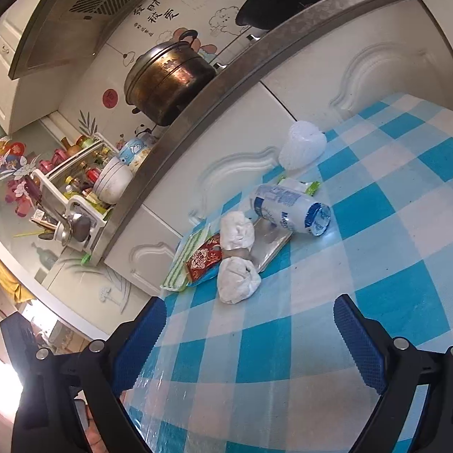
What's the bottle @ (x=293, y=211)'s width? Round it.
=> I'd say 4 centimetres.
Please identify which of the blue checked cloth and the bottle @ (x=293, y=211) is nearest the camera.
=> the blue checked cloth
